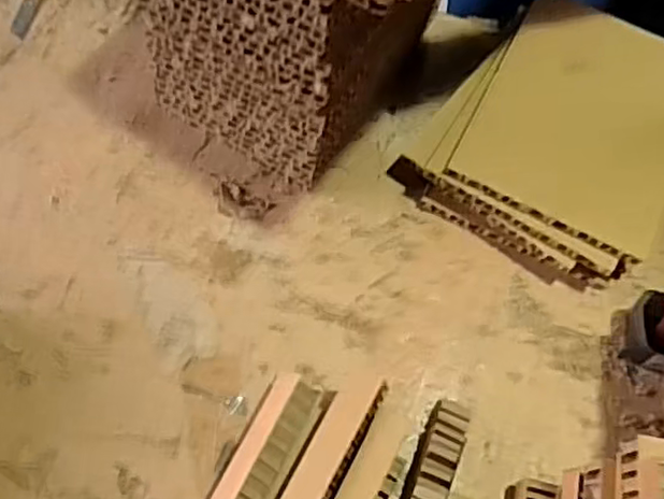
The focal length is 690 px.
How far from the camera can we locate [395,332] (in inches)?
22.94

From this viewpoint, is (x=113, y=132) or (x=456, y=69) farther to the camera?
(x=456, y=69)

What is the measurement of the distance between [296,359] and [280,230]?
0.394 feet

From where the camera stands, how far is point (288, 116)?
22.26 inches

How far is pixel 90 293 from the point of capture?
57.3cm

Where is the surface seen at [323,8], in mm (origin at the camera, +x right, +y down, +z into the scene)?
(-6, -160, 458)

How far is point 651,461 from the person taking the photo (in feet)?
1.34

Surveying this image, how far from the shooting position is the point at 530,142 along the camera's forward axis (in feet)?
2.22

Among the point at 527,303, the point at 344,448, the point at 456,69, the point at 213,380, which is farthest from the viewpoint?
the point at 456,69

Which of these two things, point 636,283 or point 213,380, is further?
point 636,283

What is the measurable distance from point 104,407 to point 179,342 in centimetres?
7.8

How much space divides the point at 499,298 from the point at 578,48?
256 mm

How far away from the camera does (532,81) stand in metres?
0.67

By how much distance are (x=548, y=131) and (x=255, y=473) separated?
1.390ft

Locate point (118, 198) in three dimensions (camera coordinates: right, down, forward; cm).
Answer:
(-19.5, -4.6, 61.3)

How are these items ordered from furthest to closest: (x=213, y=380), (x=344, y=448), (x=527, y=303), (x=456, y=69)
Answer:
(x=456, y=69) > (x=527, y=303) > (x=213, y=380) > (x=344, y=448)

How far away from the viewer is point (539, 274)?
0.62 m

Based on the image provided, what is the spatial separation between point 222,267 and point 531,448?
0.29 meters

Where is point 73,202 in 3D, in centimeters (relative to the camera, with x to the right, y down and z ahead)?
(-23.6, -4.2, 60.8)

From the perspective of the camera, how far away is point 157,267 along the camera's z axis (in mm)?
586

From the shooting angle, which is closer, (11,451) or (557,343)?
(11,451)

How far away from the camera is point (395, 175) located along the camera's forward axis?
0.65 metres

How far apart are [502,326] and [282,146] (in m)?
0.24
